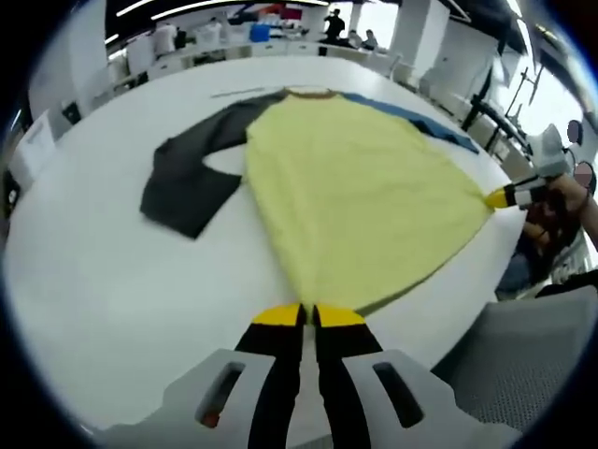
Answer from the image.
Seen from the camera, the thin pale strip at <238, 92> lies at a depth of 37 centimeters.
The spot at <235, 198> sits 19 centimeters from the camera.
The distance between the lens and the spot at <324, 207> is 18 centimeters.
The range from the camera to the spot at <223, 214> is 18 centimeters.
